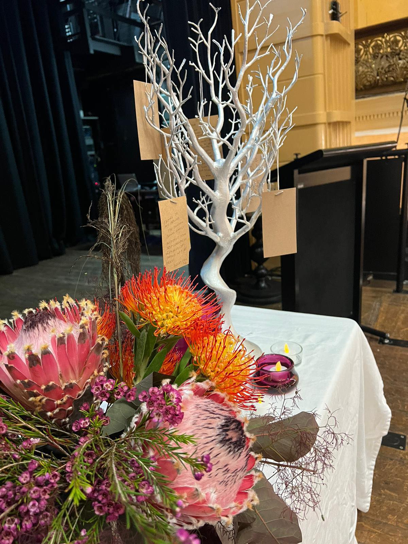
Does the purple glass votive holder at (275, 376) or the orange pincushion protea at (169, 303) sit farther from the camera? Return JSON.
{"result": "purple glass votive holder"}
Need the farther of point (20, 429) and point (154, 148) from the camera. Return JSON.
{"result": "point (154, 148)"}
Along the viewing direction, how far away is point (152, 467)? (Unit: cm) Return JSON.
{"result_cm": 36.0}
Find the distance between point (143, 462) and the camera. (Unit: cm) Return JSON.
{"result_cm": 35.4}
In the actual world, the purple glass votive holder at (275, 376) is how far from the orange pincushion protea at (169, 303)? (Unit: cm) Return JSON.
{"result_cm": 39.3}
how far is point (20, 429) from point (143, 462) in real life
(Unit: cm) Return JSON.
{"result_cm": 10.2}
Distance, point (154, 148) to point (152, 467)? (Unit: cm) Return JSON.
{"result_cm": 69.0}
